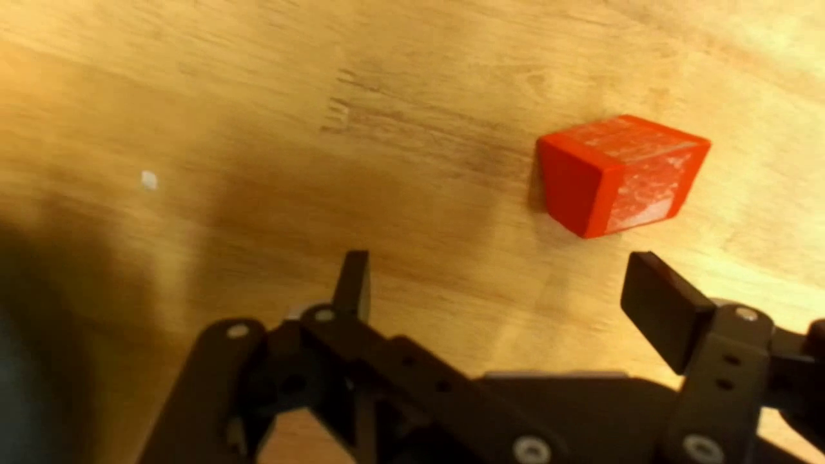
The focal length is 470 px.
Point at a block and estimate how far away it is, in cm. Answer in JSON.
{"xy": [619, 176], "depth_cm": 14.9}
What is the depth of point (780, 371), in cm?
11.3
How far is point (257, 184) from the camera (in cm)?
15.8
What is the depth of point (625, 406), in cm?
8.7
